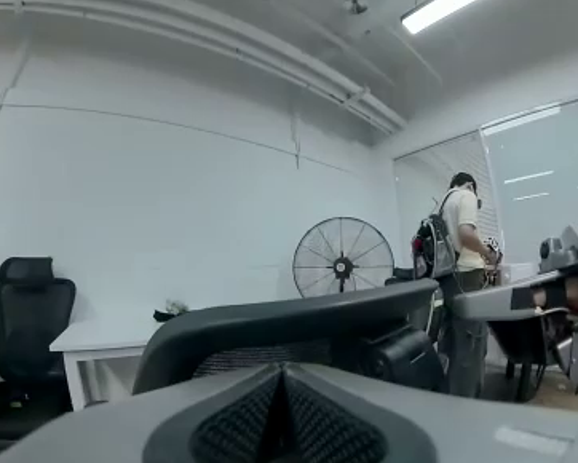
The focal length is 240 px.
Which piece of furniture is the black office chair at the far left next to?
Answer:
A white table.
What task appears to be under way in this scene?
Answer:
The person on the right appears to be handling some equipment, although the exact task is unclear.
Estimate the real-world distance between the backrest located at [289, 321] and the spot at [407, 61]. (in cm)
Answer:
about 390 cm
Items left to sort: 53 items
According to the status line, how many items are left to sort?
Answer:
53 items.
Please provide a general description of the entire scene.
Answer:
The photo shows an indoor room with white walls, exposed pipes near the ceiling and a bright ceiling light. A large round fan stands near the far corner, with a black chair and a white table to the left. On the right, a person wearing a cap and a backpack stands near glass panels and some equipment, while dark gripper parts appear at the bottom.
